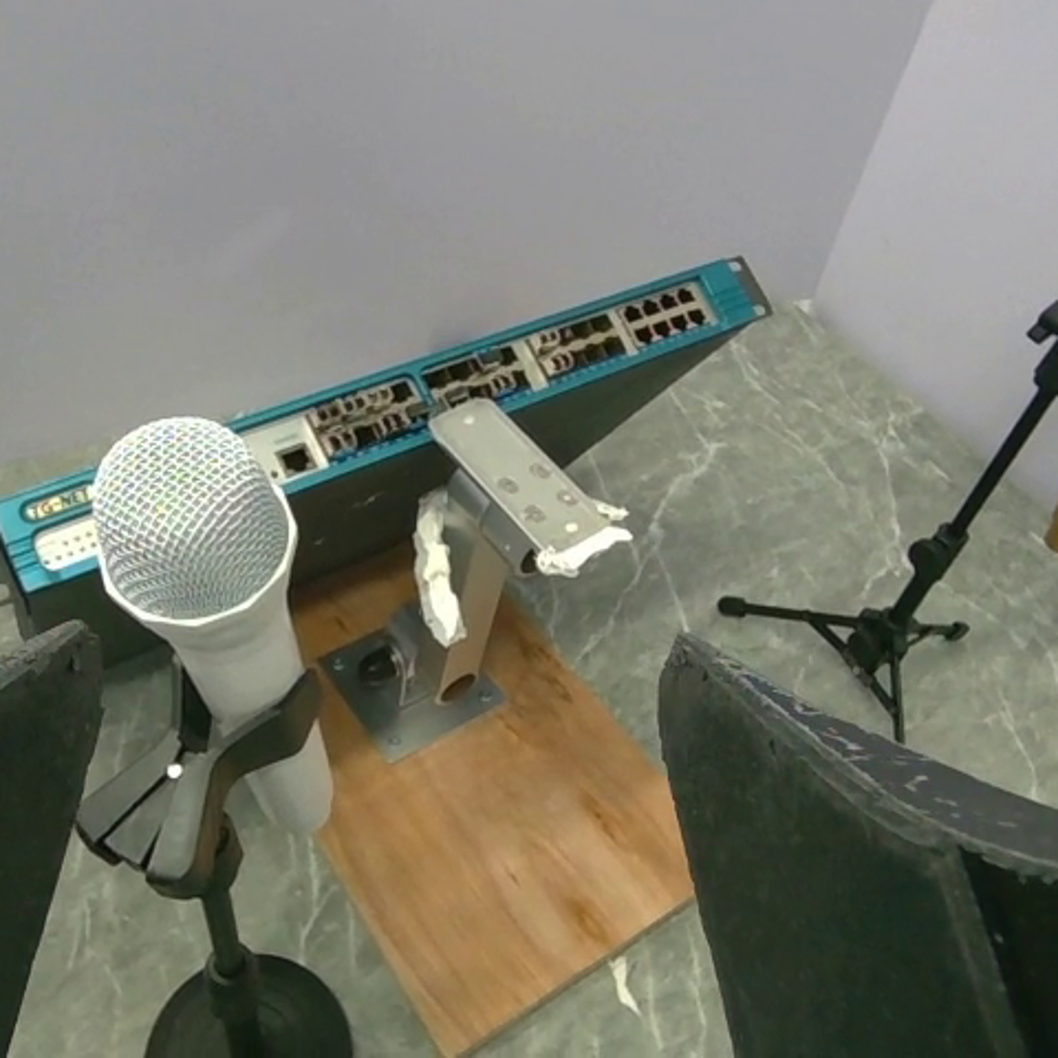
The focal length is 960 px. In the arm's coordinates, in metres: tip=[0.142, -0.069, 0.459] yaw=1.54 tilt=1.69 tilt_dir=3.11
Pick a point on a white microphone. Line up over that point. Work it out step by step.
White microphone: pixel (203, 552)
Going straight down, the gripper lands: below the picture
Error right in the picture ≈ -0.042 m
Error up in the picture ≈ 0.063 m
Picture right, in the arm's axes = (cos(yaw), sin(yaw)) = (cos(1.54), sin(1.54)) = (0.031, 1.000)
Picture up, in the arm's axes = (-sin(yaw), cos(yaw)) = (-1.000, 0.031)
Move = error right * picture right + error up * picture up = -0.042 * (0.031, 1.000) + 0.063 * (-1.000, 0.031) = (-0.064, -0.040) m
New position = tip + move = (0.142, -0.069) + (-0.064, -0.040) = (0.078, -0.109) m
Distance to move = sqrt((-0.064)^2 + (-0.040)^2) = 0.075 m
Lined up before moving (within 0.02 m)? 0.075 >= 0.02, so no
